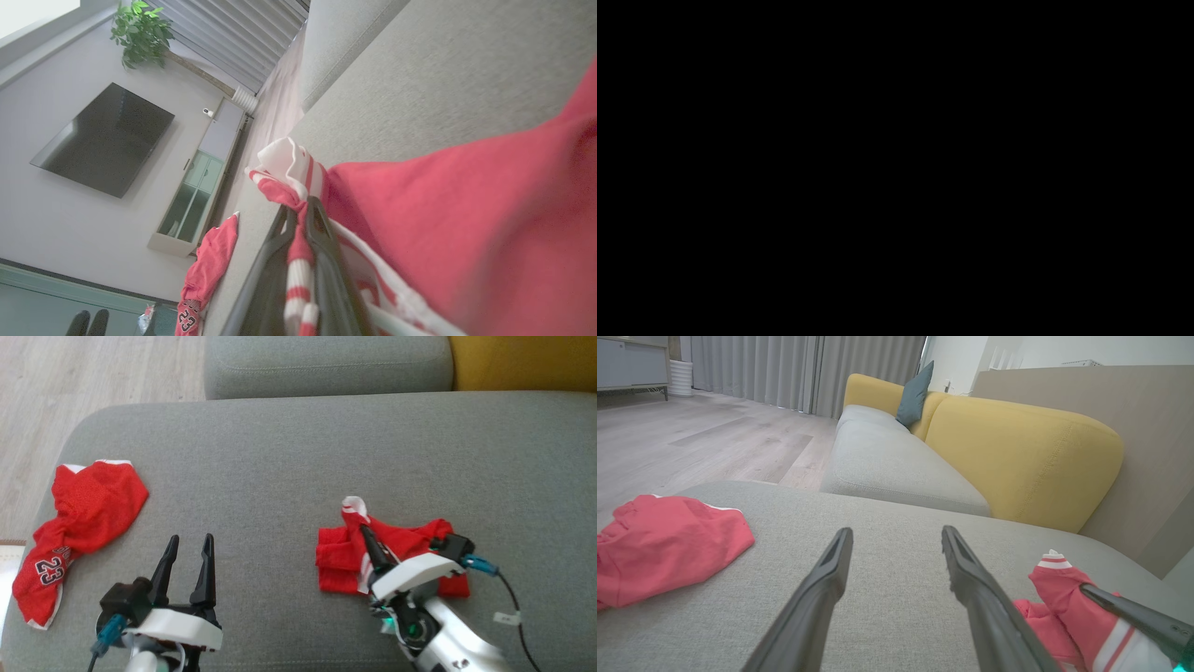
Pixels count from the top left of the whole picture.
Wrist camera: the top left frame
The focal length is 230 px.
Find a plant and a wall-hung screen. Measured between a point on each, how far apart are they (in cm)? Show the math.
Plant: at (140, 32), depth ≈ 276.9 cm
Wall-hung screen: at (102, 140), depth ≈ 220.1 cm
Offset in the image plane ≈ 146.5 cm
Depth offset = 276.9 - 220.1 = 56.8 cm
Distance = sqrt(offset in the image plane^2 + depth offset^2) = sqrt(146.5^2 + 56.8^2) = 157.1 cm
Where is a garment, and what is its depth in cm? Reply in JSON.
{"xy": [443, 224], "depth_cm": 10.6}
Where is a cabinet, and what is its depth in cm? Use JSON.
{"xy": [196, 186], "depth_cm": 228.9}
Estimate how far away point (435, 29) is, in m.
0.200
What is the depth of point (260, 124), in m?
2.743
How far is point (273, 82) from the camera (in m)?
3.262
